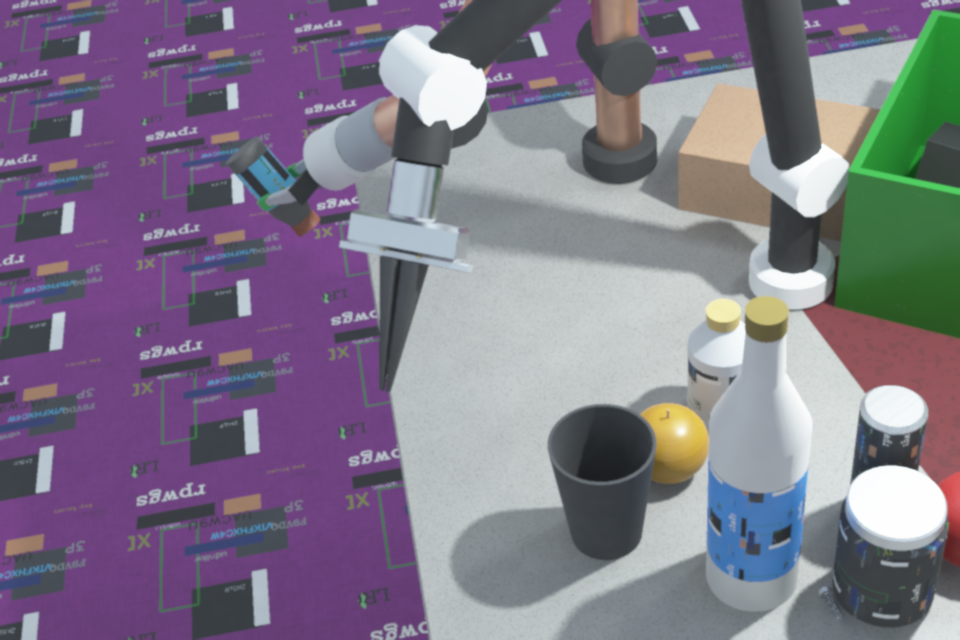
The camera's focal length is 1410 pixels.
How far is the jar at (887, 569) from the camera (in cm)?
115.4
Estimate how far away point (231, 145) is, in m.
3.04
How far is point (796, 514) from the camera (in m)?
1.09
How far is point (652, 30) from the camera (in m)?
3.22
